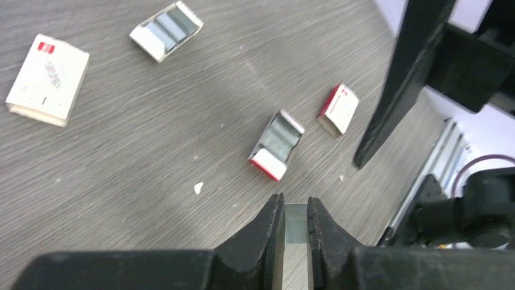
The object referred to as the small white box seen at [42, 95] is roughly 0.057 m long.
